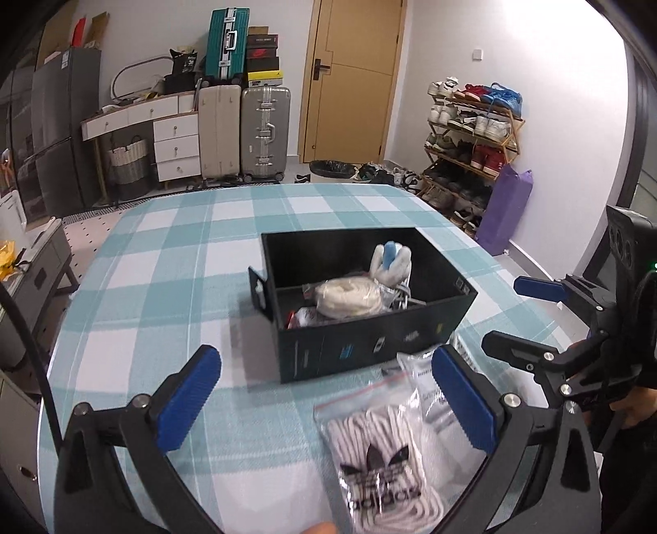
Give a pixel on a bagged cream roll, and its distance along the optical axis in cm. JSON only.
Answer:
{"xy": [347, 296], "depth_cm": 19.9}

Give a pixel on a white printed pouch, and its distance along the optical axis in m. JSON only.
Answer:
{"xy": [427, 386], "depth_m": 0.177}

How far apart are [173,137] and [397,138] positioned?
6.795ft

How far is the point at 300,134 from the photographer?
2066 millimetres

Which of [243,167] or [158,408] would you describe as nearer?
[158,408]

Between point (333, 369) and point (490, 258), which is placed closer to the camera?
point (333, 369)

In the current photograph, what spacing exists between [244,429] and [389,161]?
2.742m

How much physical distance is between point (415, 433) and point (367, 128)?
2610 millimetres

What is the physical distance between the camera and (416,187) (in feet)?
6.003

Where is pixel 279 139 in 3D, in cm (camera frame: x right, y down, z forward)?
(-34.3, -95.4, 160.3)

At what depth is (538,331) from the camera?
10.32 inches

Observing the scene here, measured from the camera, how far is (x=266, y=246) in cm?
21.7

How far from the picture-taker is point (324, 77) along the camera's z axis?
1754 millimetres

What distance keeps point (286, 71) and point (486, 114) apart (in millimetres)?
1619

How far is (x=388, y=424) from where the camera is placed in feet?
0.442

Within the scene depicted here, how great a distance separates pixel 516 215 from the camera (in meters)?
1.140

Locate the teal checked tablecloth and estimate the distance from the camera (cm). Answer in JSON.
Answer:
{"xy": [173, 263], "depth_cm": 29.0}

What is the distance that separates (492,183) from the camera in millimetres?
1225

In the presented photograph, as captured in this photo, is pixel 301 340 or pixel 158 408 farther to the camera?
pixel 301 340

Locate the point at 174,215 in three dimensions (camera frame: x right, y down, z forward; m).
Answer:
(-0.280, -0.105, 0.391)

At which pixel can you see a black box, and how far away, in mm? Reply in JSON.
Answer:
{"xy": [370, 349], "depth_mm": 191}
